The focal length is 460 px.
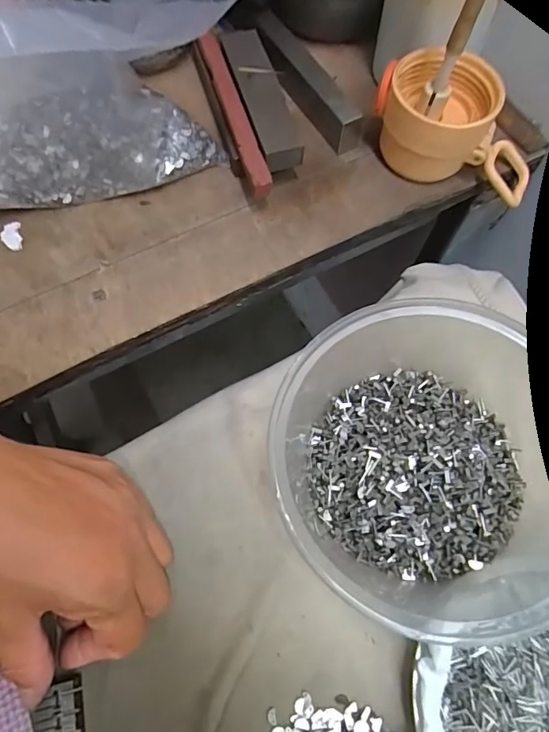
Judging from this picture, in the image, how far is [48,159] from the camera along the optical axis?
0.945ft

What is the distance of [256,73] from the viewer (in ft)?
0.95

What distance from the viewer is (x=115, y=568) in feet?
0.60

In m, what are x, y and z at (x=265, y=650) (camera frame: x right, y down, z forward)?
(-0.004, 0.138, 0.223)

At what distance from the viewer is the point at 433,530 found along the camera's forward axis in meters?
0.22

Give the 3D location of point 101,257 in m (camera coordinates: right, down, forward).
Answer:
(-0.105, -0.066, 0.278)

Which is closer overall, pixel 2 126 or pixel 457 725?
pixel 457 725

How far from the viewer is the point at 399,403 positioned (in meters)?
0.24

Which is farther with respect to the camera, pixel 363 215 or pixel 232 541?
pixel 363 215

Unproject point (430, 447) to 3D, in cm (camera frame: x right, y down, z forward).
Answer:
(7.7, 4.0, 22.7)

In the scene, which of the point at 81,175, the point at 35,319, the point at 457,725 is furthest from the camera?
the point at 81,175

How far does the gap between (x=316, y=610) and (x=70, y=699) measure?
11.9cm

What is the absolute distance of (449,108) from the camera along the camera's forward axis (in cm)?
27.6

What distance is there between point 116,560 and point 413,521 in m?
0.14

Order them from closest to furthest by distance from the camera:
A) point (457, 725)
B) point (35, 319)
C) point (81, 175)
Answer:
point (457, 725)
point (35, 319)
point (81, 175)

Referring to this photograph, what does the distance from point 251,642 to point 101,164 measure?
286mm

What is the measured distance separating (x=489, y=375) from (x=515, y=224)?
176 mm

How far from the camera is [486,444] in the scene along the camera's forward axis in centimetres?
23.7

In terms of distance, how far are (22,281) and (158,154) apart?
11.4 cm

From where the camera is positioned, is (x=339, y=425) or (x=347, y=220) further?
(x=347, y=220)

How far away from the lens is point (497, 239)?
1.246ft

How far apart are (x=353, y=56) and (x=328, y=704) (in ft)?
1.36

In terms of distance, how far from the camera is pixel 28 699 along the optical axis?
0.662ft
